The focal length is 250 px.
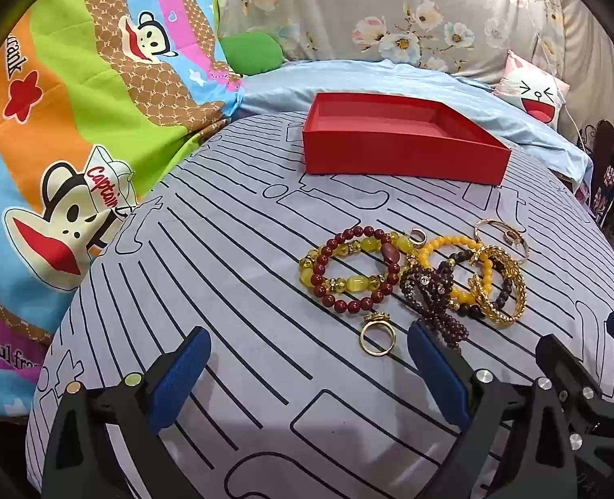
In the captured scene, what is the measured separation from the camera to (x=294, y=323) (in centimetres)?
14.0

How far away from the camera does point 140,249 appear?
0.195 meters

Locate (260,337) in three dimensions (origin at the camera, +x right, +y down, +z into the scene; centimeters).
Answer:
(-2.7, 5.0, 13.5)

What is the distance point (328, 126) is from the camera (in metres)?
0.370

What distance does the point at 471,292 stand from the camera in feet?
0.435

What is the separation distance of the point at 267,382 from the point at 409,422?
7.7 cm

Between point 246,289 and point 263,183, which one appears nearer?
point 246,289

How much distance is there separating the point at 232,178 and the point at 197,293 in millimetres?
156

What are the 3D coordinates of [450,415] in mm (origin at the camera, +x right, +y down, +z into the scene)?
(49, 56, 59)

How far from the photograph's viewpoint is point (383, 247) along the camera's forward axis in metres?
0.160

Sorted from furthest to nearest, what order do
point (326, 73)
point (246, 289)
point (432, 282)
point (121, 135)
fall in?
1. point (326, 73)
2. point (121, 135)
3. point (246, 289)
4. point (432, 282)

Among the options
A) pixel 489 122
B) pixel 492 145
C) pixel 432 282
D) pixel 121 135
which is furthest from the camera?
pixel 489 122

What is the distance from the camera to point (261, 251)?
0.184m

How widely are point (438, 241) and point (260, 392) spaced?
0.160 m

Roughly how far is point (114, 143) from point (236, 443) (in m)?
0.406

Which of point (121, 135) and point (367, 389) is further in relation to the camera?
point (121, 135)

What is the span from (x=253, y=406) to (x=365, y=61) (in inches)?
56.38

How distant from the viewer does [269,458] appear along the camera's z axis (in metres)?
0.086

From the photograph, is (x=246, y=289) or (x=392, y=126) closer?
(x=246, y=289)

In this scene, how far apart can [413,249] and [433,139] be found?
11.9 centimetres

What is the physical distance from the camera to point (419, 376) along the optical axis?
0.359ft

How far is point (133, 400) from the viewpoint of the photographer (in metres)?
0.051

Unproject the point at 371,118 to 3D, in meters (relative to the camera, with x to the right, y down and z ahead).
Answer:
(0.116, -0.236, 0.392)
